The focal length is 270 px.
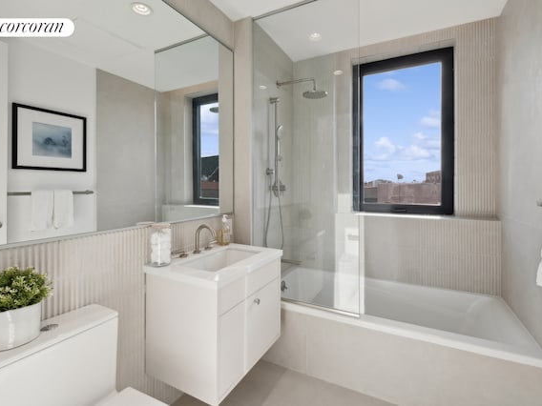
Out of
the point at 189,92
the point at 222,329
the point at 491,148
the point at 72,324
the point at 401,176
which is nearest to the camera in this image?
the point at 72,324

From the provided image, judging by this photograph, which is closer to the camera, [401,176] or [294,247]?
[294,247]

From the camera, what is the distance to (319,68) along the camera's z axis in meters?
1.92

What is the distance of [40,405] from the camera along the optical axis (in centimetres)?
91

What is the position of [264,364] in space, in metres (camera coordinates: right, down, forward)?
(-0.04, 1.17, 1.94)

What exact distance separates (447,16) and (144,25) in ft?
7.30

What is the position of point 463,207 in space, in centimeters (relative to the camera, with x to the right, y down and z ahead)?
(163, 4, 225)

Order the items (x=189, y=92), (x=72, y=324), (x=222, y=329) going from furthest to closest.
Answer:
(x=189, y=92)
(x=222, y=329)
(x=72, y=324)

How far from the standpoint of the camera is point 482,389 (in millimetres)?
1348

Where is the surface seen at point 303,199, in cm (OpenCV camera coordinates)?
(25, -2, 202)

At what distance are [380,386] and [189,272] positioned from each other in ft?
4.33

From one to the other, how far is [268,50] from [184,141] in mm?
1001

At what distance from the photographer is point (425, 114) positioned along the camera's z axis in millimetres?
2439

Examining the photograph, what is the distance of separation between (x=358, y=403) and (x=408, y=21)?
109 inches

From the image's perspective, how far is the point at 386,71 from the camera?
255 cm

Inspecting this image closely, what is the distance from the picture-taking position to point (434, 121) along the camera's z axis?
7.88 ft

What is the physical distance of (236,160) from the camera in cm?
215

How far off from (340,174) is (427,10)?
1459 mm

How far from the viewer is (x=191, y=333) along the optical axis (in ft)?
4.16

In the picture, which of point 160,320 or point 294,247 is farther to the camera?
point 294,247

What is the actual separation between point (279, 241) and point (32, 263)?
4.73 feet

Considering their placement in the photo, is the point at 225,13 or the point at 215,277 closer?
the point at 215,277

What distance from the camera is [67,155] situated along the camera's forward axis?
1.15 metres
